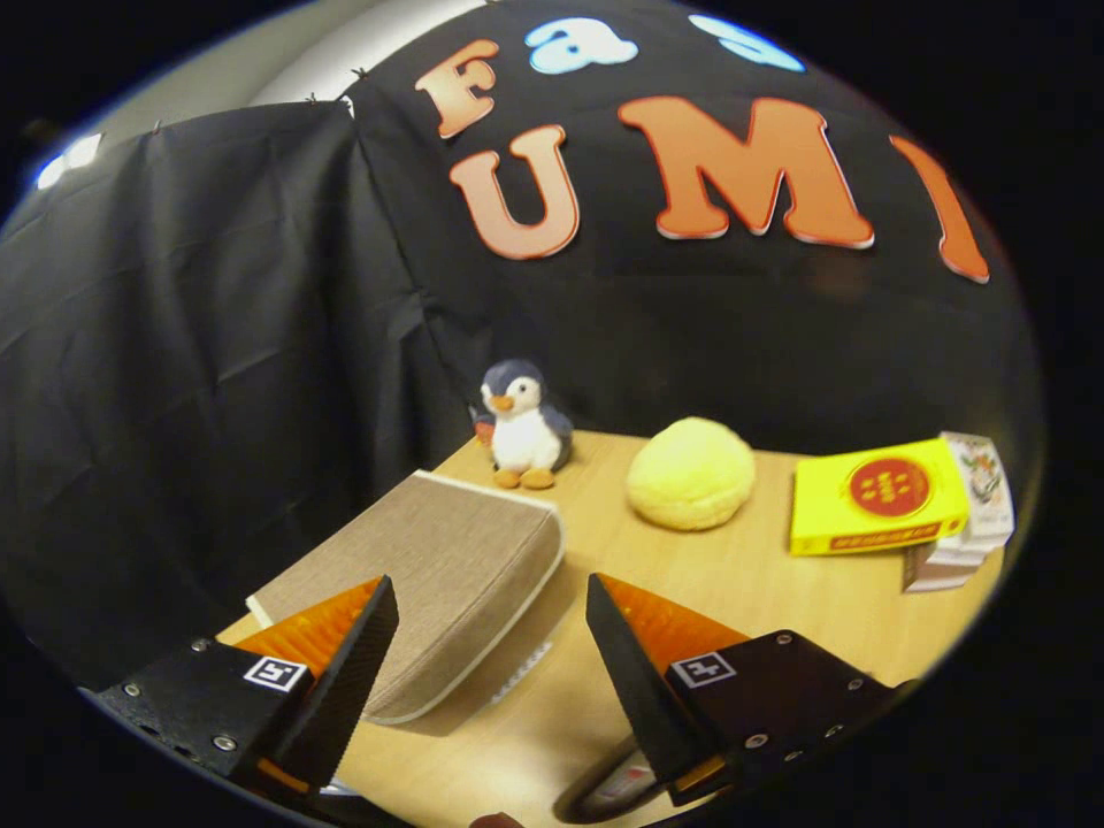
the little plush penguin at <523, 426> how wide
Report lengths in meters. 0.128 meters.
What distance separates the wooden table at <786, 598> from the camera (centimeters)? 29.0 centimeters.
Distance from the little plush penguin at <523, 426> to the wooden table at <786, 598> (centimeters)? 50.8 centimeters.
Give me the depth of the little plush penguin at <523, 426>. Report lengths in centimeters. 64.7 centimeters.
